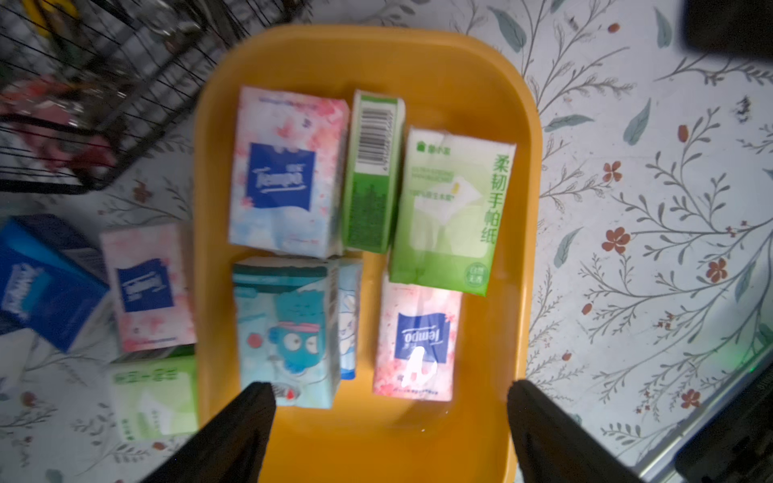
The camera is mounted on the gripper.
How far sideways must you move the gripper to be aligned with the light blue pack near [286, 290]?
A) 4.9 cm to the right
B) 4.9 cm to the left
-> B)
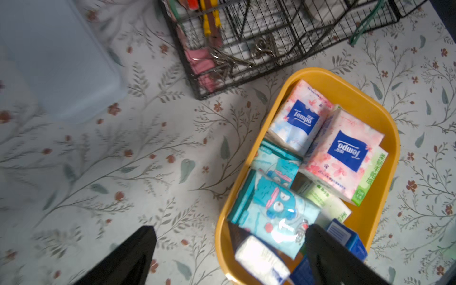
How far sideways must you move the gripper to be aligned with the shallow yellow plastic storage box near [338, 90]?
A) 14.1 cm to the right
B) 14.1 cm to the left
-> A)
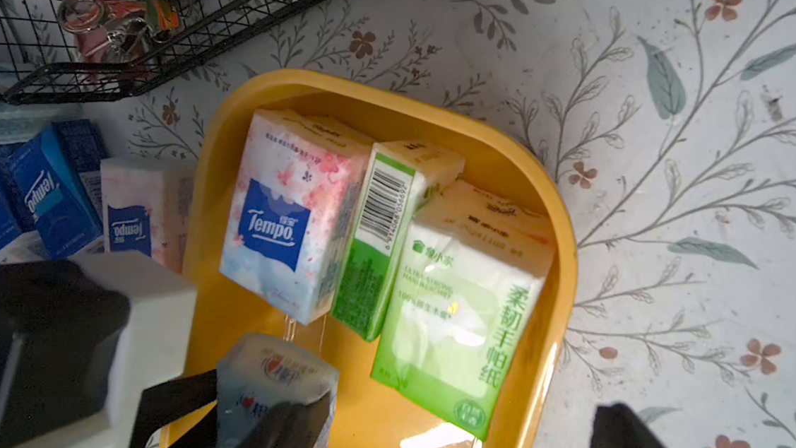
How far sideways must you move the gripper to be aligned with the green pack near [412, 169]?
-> 1.9 cm to the left
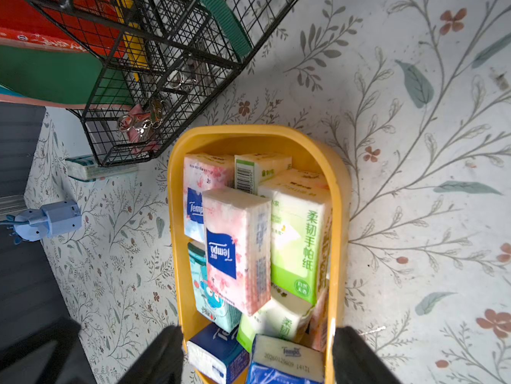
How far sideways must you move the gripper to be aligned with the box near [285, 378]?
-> 1.7 cm to the right
